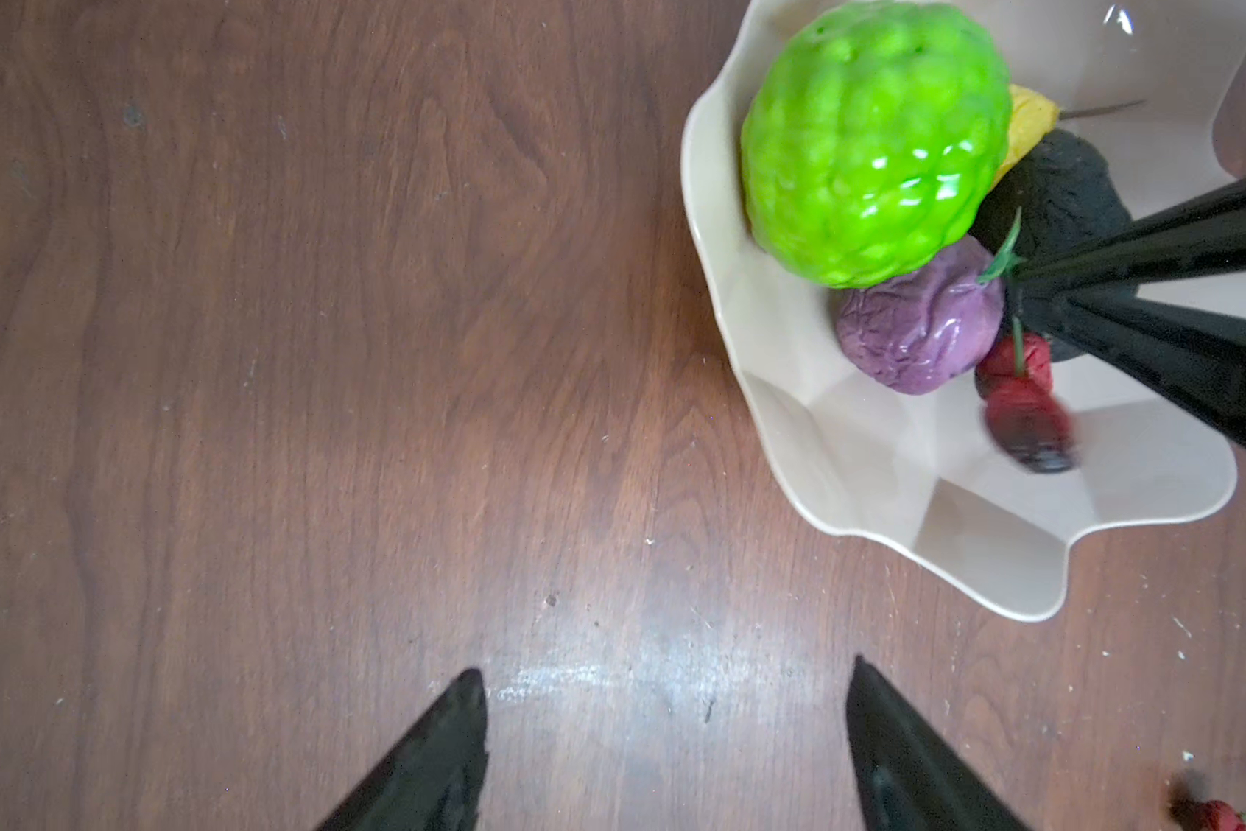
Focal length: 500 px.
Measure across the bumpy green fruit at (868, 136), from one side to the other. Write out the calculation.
Physical size ≈ 7.0 cm
Edges: (764, 83), (984, 195)
Apparent size = sqrt((984 - 764)^2 + (195 - 83)^2) = 247 px
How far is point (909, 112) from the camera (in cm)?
12.7
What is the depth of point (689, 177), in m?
0.138
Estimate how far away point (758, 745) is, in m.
0.218
